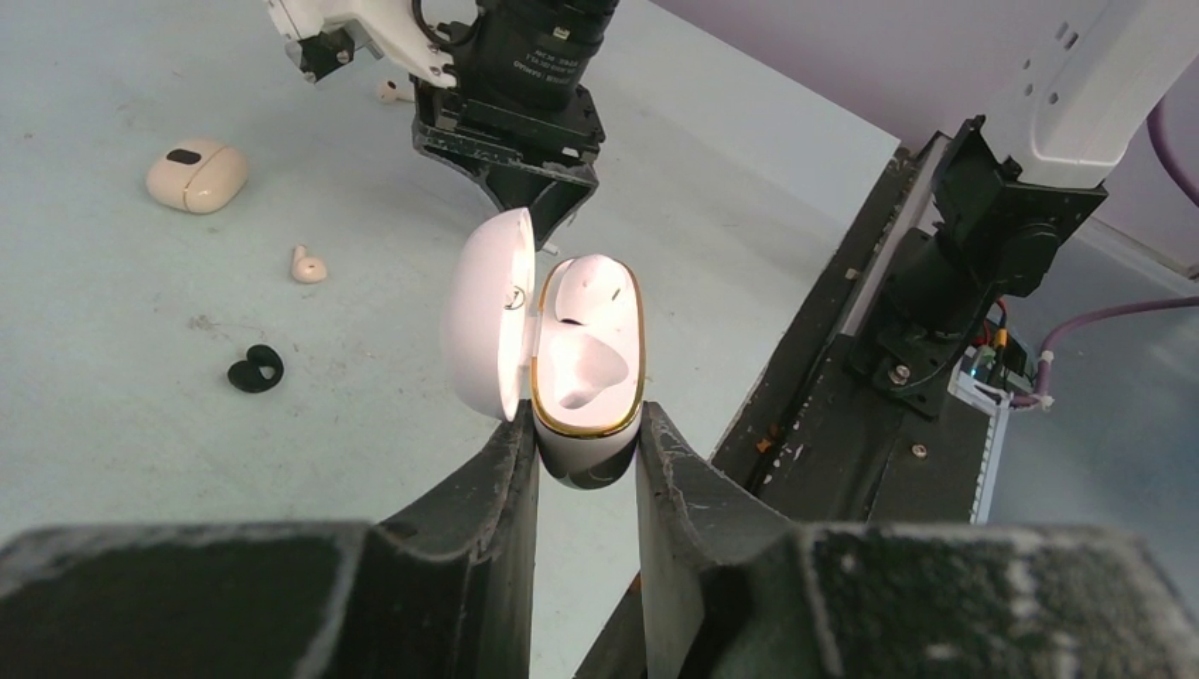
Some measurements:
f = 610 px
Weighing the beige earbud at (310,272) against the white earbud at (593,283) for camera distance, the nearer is the white earbud.
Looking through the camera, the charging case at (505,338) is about 11 cm away.
